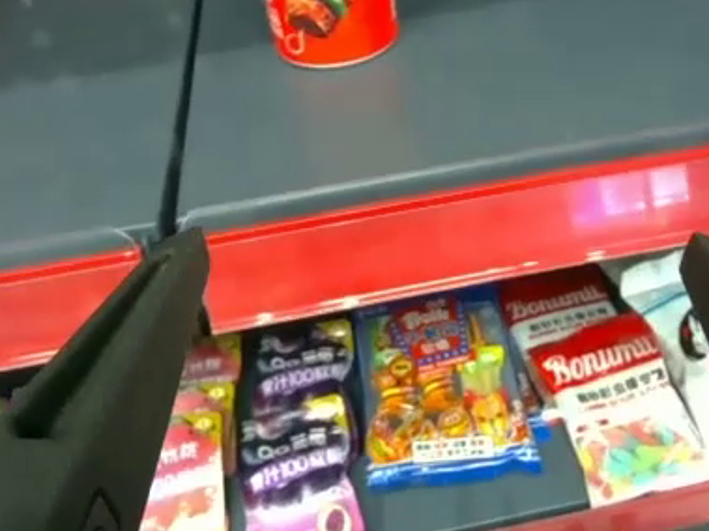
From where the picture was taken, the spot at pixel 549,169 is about 233 mm away.
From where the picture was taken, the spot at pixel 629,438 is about 548 mm away.
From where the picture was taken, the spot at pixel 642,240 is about 237 mm away.
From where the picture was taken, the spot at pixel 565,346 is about 599 mm away.
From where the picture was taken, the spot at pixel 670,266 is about 627 mm away.
